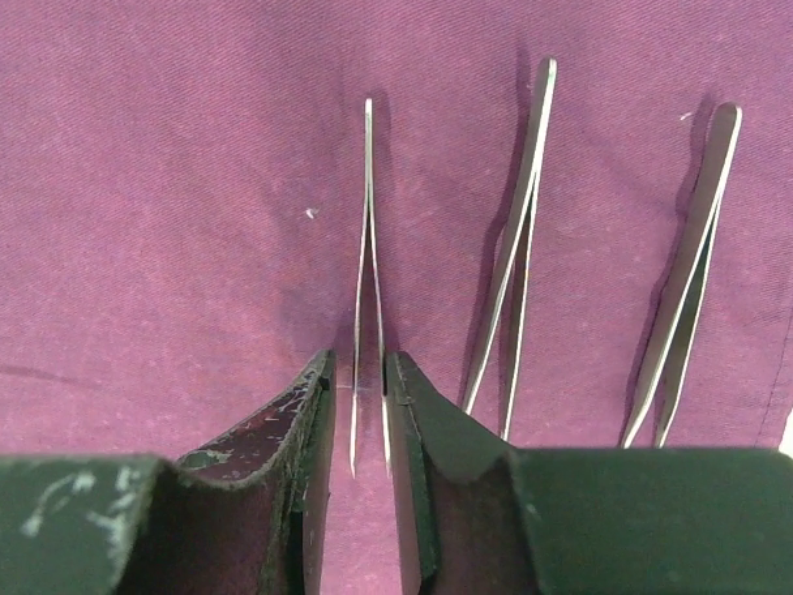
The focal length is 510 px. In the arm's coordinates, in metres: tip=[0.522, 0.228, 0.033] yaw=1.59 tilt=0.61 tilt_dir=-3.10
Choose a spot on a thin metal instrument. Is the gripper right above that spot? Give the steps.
Thin metal instrument: pixel (681, 300)
Going straight down, the gripper lands at: (363, 351)
Error right in the image: about 0.090 m
Error up in the image: about 0.017 m
Image right, in the arm's axes = (cos(yaw), sin(yaw)) = (cos(1.59), sin(1.59)) = (-0.019, 1.000)
Image up, in the arm's axes = (-sin(yaw), cos(yaw)) = (-1.000, -0.019)
Move = error right * image right + error up * image up = 0.090 * (-0.019, 1.000) + 0.017 * (-1.000, -0.019) = (-0.019, 0.090) m
Target = tip + move = (0.522, 0.228) + (-0.019, 0.090) = (0.503, 0.318) m
Length of the move = sqrt((-0.019)^2 + 0.090^2) = 0.092 m
Lined up (within 0.02 m)? 0.092 >= 0.02, so no
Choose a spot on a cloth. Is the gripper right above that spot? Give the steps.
Cloth: pixel (162, 122)
Going straight down, the gripper lands at: (363, 351)
Error right in the image: about -0.053 m
Error up in the image: about 0.064 m
Image right, in the arm's axes = (cos(yaw), sin(yaw)) = (cos(1.59), sin(1.59)) = (-0.019, 1.000)
Image up, in the arm's axes = (-sin(yaw), cos(yaw)) = (-1.000, -0.019)
Move = error right * image right + error up * image up = -0.053 * (-0.019, 1.000) + 0.064 * (-1.000, -0.019) = (-0.063, -0.054) m
Target = tip + move = (0.522, 0.228) + (-0.063, -0.054) = (0.459, 0.174) m
Length of the move = sqrt((-0.063)^2 + (-0.054)^2) = 0.083 m
Lined up (within 0.02 m)? 0.083 >= 0.02, so no
